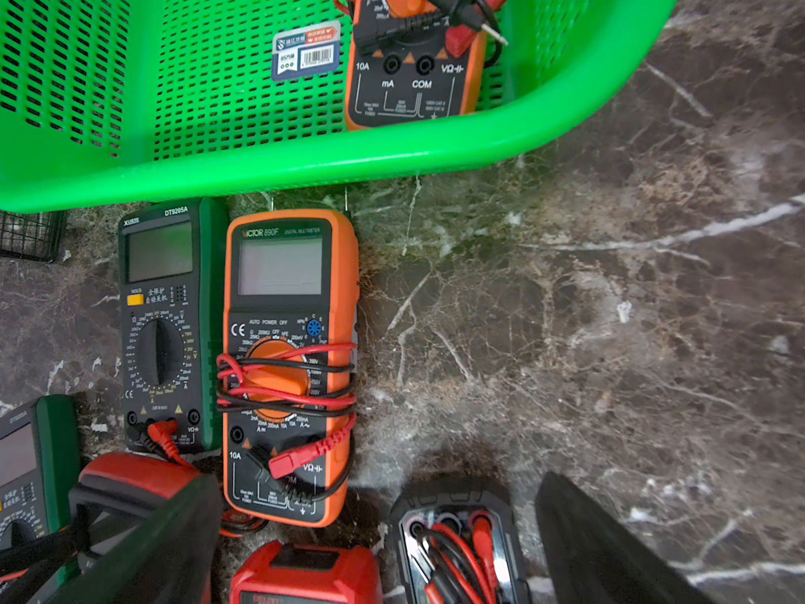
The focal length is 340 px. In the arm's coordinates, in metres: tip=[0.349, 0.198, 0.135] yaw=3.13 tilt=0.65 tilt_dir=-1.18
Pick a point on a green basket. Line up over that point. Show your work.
Green basket: at (262, 161)
Where the gripper would land: (434, 416)
Gap right in the picture ≈ -0.055 m
Gap up in the picture ≈ 0.110 m
Picture right, in the arm's axes = (cos(yaw), sin(yaw)) = (cos(3.13), sin(3.13)) = (-1.000, 0.012)
Picture up, in the arm's axes = (-sin(yaw), cos(yaw)) = (-0.012, -1.000)
Move = gap right × picture right + gap up × picture up = -0.055 × (-1.000, 0.012) + 0.110 × (-0.012, -1.000) = (0.054, -0.111) m
Goal = tip + move = (0.349, 0.198) + (0.054, -0.111) = (0.403, 0.087) m
Distance to move = √(0.054² + (-0.111)²) = 0.123 m
Lined up before moving (within 0.02 m)? 0.123 ≥ 0.02, so no
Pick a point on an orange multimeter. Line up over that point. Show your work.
Orange multimeter: at (413, 67)
Where the gripper would land: (434, 416)
Gap right in the picture ≈ -0.002 m
Gap up in the picture ≈ 0.183 m
Picture right, in the arm's axes = (cos(yaw), sin(yaw)) = (cos(3.13), sin(3.13)) = (-1.000, 0.012)
Picture up, in the arm's axes = (-sin(yaw), cos(yaw)) = (-0.012, -1.000)
Move = gap right × picture right + gap up × picture up = -0.002 × (-1.000, 0.012) + 0.183 × (-0.012, -1.000) = (0.000, -0.183) m
Goal = tip + move = (0.349, 0.198) + (0.000, -0.183) = (0.349, 0.015) m
Distance to move = √(0.000² + (-0.183)²) = 0.183 m
Lined up before moving (within 0.02 m)? 0.183 ≥ 0.02, so no
